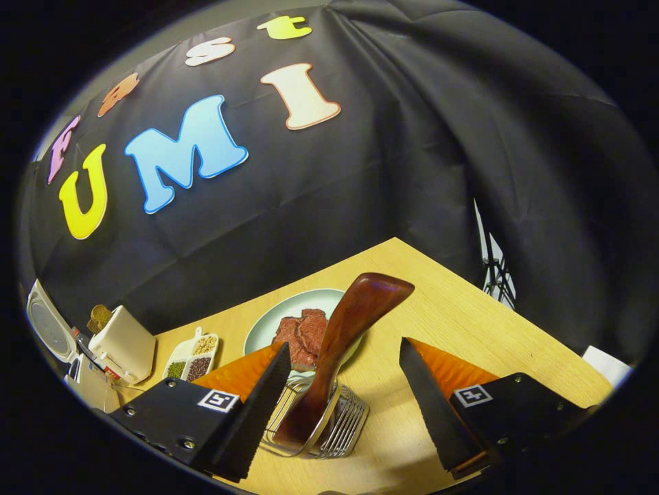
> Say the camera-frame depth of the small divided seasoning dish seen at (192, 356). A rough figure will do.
~13 in.
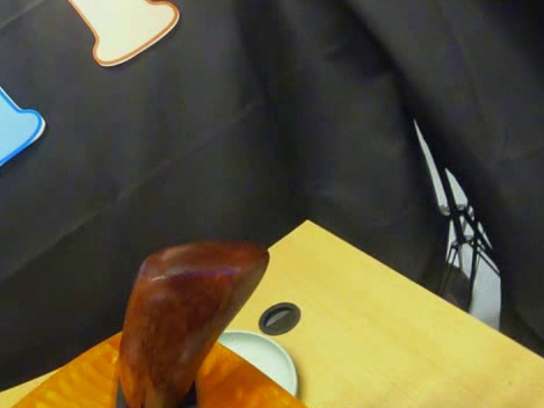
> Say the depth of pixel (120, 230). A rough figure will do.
~23 in.
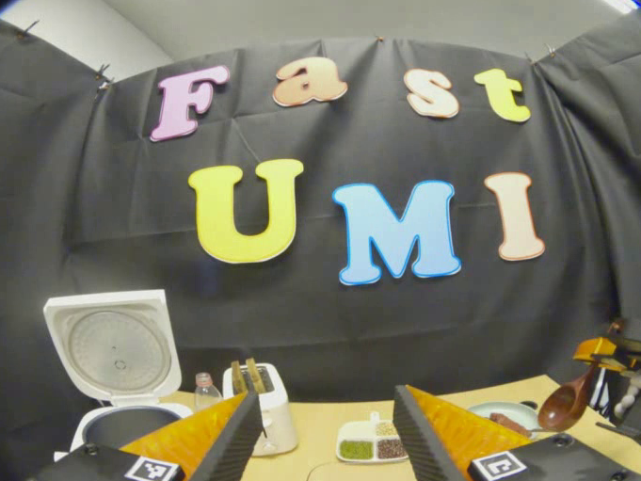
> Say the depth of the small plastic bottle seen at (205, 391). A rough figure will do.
~21 in.
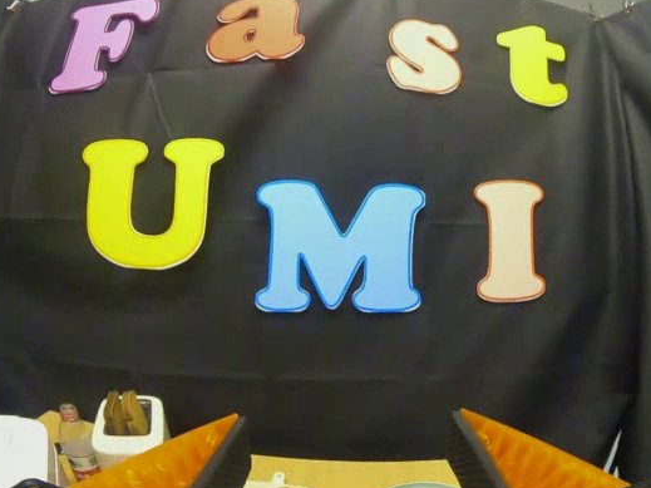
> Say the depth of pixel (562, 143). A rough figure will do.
~35 in.
